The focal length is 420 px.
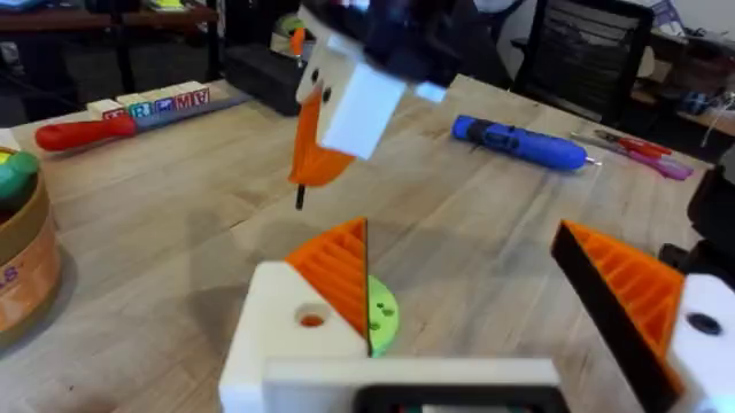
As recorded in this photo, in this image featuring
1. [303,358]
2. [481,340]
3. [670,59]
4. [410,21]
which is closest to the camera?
[303,358]

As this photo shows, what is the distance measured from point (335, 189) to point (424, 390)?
424 millimetres

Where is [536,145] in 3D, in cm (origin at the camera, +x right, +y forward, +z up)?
(25.9, 62.8, 9.9)

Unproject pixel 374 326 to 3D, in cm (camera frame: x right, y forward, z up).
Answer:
(0.8, 33.0, -9.1)

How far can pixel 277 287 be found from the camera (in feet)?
0.404

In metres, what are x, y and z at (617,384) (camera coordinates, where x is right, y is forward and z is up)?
(0.208, 0.343, -0.143)

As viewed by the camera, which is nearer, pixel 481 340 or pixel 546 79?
pixel 481 340

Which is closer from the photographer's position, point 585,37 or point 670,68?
point 585,37

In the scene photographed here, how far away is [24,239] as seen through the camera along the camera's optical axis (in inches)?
10.15

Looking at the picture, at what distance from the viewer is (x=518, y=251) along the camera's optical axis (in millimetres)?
466

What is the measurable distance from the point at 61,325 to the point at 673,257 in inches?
23.82

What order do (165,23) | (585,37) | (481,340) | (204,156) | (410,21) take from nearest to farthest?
(410,21)
(481,340)
(204,156)
(165,23)
(585,37)

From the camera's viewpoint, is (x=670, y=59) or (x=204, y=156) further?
(x=670, y=59)

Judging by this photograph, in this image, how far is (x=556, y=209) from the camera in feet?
1.819

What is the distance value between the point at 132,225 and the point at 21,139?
0.704ft

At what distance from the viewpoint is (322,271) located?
0.441ft

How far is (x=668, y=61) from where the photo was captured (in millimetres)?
1750

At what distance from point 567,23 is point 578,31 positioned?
0.051 m

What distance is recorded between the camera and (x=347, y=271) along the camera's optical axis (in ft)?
0.445

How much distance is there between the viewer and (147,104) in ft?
1.810

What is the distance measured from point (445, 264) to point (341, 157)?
0.226 m

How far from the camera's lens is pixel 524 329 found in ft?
1.230

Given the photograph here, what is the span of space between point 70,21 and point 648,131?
2118mm
